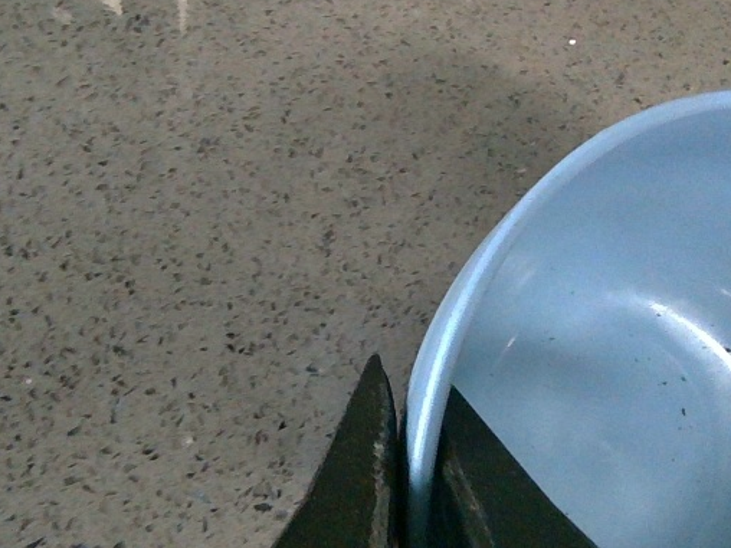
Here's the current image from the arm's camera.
depth order point (446,223) vs point (30,259) - farther: point (446,223)
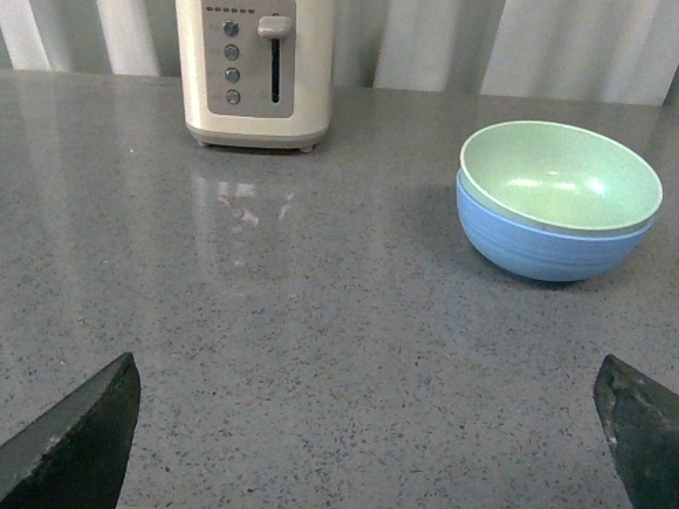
depth order point (675,423) vs point (225,368) - farther: point (225,368)
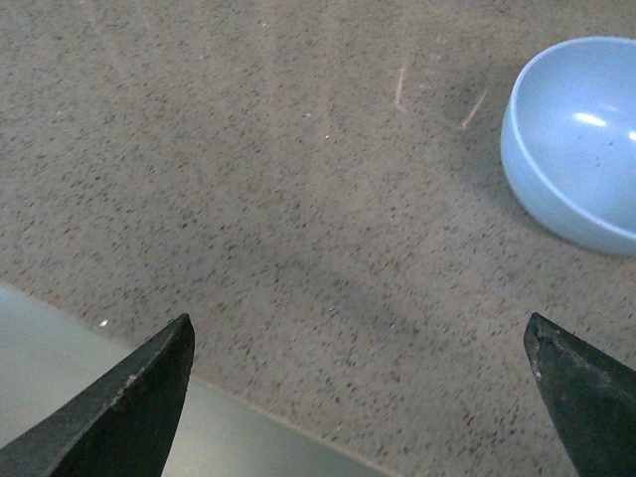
depth order point (332,452) vs point (617,193) - farther: point (617,193)
